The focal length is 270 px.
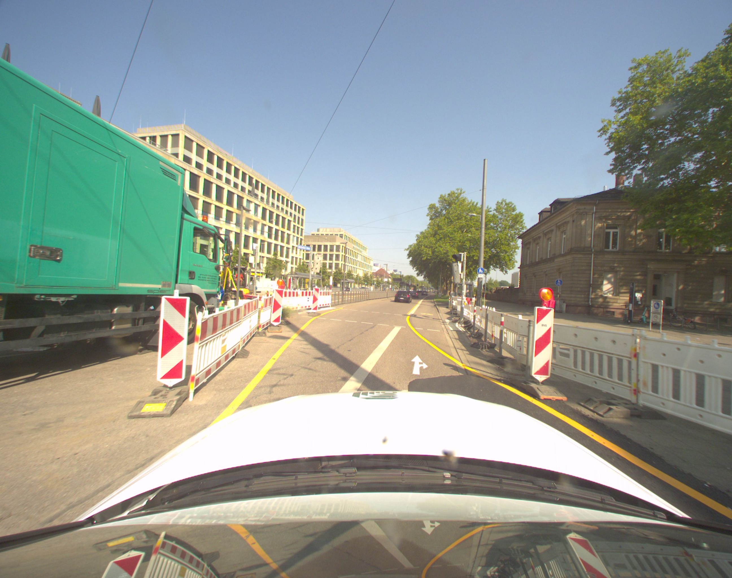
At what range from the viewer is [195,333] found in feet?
12.1

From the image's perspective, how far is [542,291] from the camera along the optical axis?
101 feet

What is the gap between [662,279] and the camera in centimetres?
2340

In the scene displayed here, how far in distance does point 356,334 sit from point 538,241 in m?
33.7

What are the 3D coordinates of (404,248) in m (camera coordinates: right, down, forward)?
(5.92, -6.84, 48.92)

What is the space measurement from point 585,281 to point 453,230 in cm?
1918

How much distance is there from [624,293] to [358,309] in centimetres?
2287

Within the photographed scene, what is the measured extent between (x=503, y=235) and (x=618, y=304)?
1873cm

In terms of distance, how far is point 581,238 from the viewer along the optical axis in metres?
23.5

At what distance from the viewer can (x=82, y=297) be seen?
400 cm

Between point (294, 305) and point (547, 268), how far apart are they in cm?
2809

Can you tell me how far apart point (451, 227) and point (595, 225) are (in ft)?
60.6

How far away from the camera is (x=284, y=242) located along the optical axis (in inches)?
2856

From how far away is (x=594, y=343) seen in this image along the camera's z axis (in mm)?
4317

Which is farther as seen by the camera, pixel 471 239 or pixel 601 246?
pixel 471 239

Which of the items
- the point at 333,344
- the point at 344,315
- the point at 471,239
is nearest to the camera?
the point at 333,344

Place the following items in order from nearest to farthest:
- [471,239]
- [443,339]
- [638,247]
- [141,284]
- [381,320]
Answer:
[141,284] → [443,339] → [381,320] → [638,247] → [471,239]

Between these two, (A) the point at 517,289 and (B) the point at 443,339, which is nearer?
(B) the point at 443,339

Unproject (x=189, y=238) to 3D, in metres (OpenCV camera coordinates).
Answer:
(-4.01, -1.06, 6.04)

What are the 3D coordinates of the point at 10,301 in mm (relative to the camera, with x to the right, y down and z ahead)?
(-4873, 195, 3702)

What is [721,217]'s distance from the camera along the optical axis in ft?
44.8

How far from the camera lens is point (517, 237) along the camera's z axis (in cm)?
4332

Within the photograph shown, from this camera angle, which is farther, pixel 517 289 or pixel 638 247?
pixel 517 289
